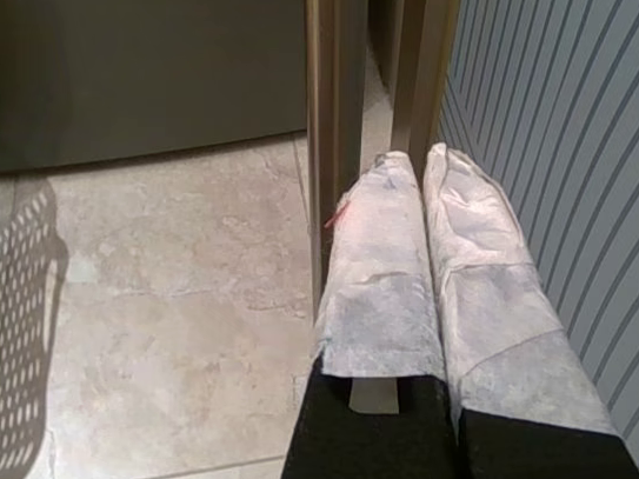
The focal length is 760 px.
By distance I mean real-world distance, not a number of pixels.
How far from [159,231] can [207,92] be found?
168 millimetres

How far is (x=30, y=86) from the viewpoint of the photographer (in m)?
0.800

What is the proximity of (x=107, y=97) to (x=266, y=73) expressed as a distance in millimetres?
174

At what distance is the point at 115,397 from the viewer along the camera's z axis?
0.767 metres

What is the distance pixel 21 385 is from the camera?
30.41 inches

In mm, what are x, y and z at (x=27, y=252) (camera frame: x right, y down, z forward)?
(-324, 13, 861)

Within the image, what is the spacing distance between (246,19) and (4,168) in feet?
1.142

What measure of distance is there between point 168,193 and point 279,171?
13.4 centimetres

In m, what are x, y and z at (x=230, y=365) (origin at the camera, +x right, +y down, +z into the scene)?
(-0.091, 0.127, 0.787)

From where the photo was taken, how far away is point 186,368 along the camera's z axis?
30.91 inches

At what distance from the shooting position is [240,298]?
0.831m

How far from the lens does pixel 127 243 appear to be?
870 mm

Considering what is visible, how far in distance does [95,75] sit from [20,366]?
12.10 inches

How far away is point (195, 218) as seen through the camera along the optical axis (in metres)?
0.889

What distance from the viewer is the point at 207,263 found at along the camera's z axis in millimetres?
856

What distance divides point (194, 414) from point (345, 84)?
521mm

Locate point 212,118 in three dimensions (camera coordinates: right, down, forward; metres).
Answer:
(-0.123, -0.142, 0.880)

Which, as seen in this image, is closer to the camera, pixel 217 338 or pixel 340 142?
pixel 340 142

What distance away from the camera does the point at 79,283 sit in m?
0.840
